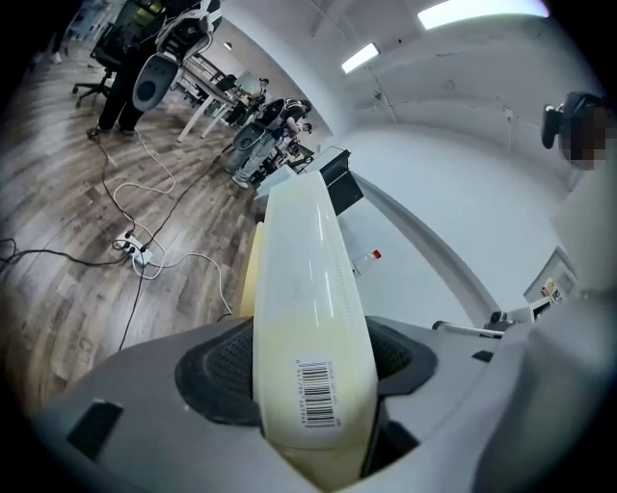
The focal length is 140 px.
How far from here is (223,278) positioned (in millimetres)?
965

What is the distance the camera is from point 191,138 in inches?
57.04

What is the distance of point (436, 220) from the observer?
1015 mm

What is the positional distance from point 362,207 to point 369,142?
179.1cm

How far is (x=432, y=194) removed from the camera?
1.138 metres

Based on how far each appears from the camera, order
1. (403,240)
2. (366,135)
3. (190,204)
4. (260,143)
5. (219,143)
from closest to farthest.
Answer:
(190,204) → (403,240) → (260,143) → (219,143) → (366,135)

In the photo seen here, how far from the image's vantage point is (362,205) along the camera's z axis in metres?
1.857

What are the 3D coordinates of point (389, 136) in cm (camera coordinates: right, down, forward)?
(150.4, -203.4, 213.9)

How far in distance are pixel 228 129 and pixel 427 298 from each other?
5155 millimetres

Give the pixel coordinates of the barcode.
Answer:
(317, 393)

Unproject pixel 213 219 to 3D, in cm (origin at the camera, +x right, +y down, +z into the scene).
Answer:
(-88.0, -24.0, 119.4)

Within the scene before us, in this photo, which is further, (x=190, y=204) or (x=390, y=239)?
(x=390, y=239)

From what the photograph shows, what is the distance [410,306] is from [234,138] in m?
2.598

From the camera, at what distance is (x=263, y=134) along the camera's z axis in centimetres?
154.4

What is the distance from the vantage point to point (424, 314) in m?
0.848

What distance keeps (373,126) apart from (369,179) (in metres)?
2.298

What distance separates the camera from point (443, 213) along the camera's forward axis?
989 mm

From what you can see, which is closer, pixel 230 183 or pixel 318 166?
pixel 230 183
